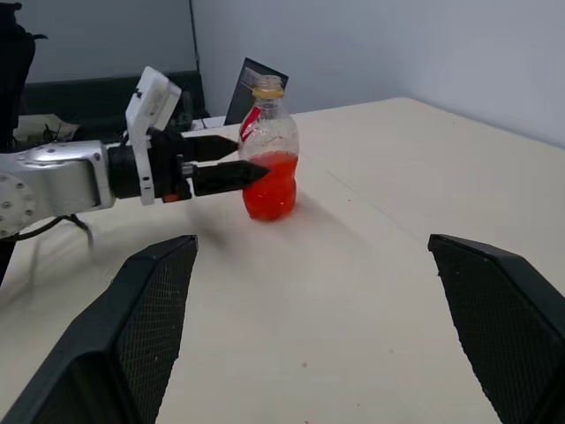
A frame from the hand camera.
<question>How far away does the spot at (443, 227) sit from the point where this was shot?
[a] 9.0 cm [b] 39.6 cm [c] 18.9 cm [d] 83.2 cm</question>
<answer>b</answer>
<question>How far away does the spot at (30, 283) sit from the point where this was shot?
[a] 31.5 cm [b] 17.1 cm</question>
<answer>a</answer>
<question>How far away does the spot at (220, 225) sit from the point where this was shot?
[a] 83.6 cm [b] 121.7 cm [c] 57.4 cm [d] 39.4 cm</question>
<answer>d</answer>
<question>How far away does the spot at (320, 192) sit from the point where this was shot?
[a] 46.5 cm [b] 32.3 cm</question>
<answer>a</answer>
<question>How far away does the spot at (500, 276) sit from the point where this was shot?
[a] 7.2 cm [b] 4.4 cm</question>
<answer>a</answer>
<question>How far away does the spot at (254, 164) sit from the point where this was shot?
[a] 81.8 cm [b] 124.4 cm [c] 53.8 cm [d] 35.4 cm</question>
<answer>d</answer>
